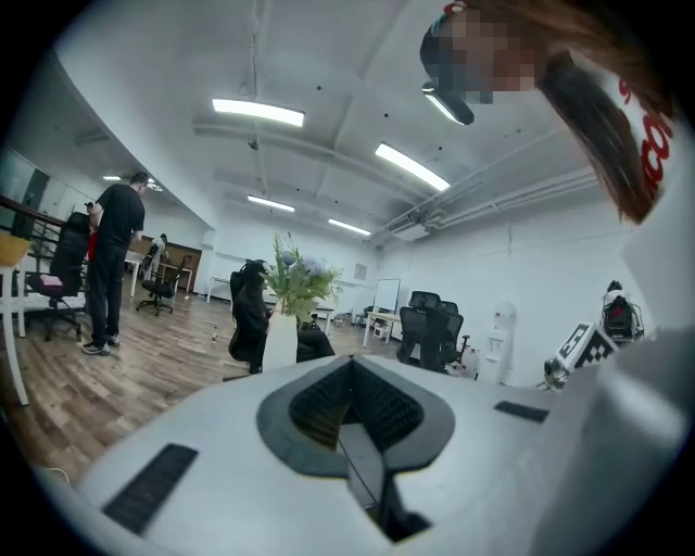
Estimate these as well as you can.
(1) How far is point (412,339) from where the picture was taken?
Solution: 1.61 metres.
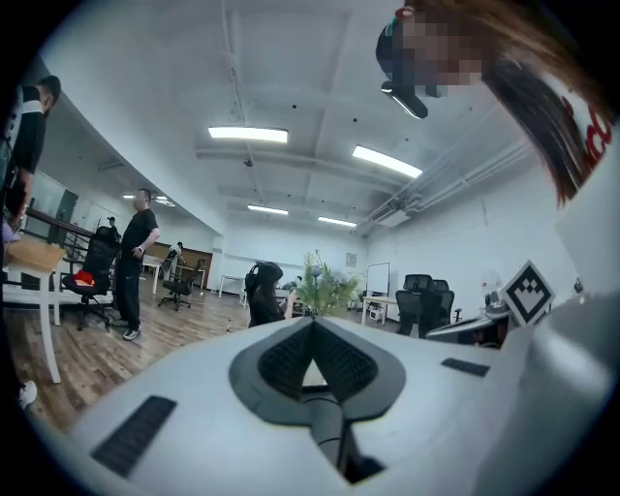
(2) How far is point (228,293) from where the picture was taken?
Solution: 4.74 metres.
